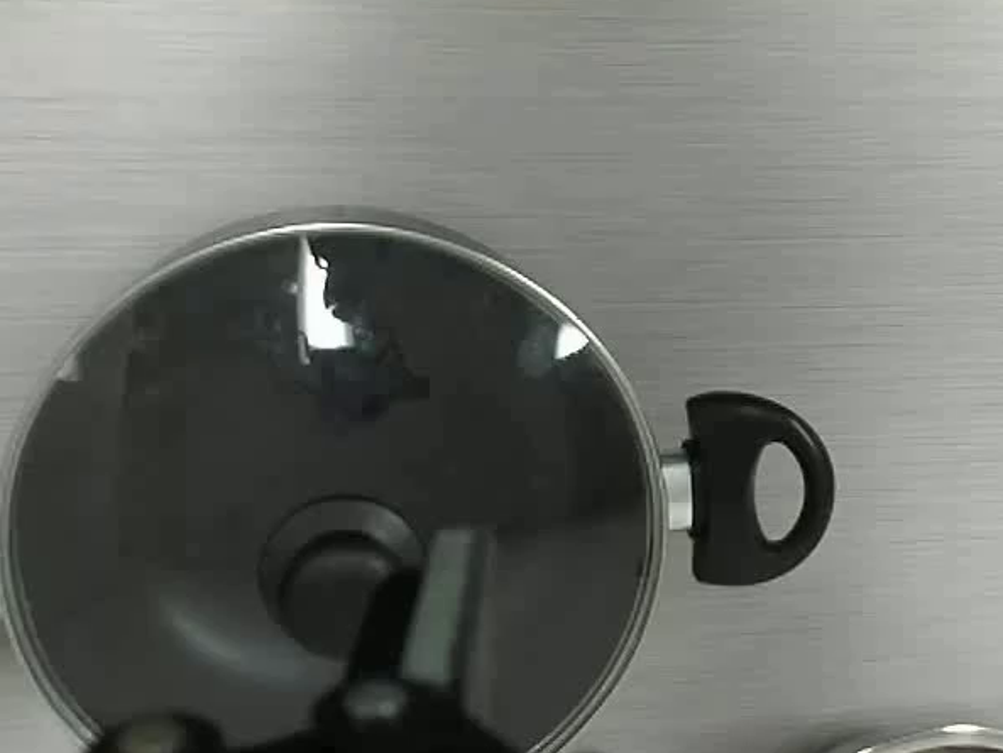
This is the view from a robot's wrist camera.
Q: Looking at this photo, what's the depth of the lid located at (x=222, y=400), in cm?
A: ~47.1 cm
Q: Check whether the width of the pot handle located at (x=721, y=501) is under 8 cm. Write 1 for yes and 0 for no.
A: 1
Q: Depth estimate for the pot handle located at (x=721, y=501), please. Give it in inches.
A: ~18.8 in
